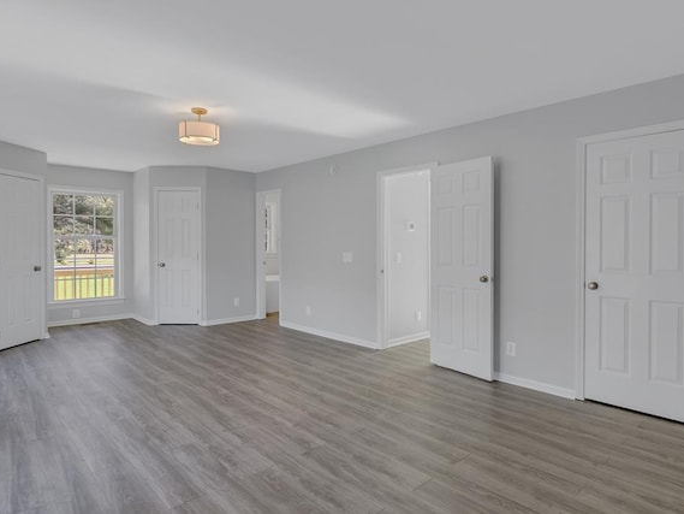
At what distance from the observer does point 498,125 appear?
157 inches

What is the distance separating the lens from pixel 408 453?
104 inches

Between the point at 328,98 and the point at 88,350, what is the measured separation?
4.20 meters

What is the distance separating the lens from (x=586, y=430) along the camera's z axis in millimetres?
2909

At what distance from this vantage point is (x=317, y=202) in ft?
19.7

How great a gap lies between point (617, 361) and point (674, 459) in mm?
884

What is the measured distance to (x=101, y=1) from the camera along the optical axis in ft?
7.07

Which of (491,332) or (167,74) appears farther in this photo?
(491,332)

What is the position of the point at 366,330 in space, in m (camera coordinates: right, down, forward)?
(0.31, 0.92, 5.36)

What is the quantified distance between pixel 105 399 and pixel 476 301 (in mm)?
3382

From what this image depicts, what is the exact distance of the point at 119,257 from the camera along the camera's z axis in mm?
7329

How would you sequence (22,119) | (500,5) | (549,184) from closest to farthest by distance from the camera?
1. (500,5)
2. (549,184)
3. (22,119)

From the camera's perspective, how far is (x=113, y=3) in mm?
2165

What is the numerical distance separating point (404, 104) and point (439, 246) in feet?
4.89

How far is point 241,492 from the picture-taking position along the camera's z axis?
224 cm

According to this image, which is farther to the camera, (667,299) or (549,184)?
(549,184)

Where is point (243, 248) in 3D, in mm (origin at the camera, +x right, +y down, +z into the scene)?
(-1647, -141, 7202)

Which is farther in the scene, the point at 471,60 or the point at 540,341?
the point at 540,341

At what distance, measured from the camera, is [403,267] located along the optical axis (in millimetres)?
5455

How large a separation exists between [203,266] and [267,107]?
12.0ft

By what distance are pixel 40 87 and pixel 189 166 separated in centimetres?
344

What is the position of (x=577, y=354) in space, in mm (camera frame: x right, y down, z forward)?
(1942, 802, 3450)

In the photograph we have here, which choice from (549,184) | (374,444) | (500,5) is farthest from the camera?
(549,184)
